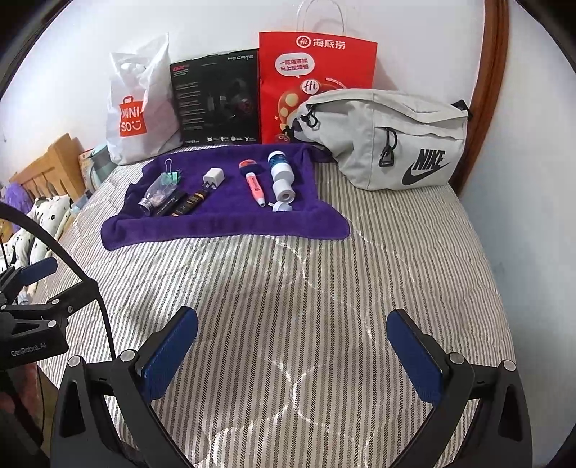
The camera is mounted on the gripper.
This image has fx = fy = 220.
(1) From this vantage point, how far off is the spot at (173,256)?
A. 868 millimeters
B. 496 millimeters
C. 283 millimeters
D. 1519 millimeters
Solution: C. 283 millimeters
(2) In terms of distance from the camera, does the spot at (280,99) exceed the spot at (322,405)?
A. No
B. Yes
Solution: B. Yes
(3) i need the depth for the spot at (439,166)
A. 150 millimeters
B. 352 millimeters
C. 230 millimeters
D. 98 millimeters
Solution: B. 352 millimeters
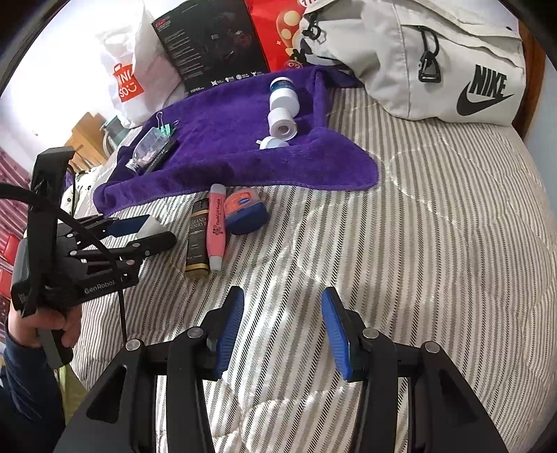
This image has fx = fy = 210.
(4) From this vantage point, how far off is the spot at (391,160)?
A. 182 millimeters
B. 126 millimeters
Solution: A. 182 millimeters
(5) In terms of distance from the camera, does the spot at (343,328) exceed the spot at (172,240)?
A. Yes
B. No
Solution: B. No
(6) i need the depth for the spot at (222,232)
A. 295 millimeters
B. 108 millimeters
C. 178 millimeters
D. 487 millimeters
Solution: C. 178 millimeters
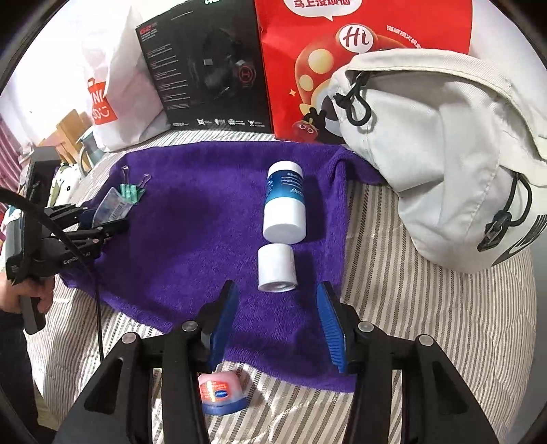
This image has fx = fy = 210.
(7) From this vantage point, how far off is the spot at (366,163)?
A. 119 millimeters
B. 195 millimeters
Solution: B. 195 millimeters
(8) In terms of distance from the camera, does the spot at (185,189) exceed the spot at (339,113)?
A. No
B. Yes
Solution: B. Yes
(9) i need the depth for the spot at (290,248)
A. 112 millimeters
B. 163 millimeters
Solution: B. 163 millimeters
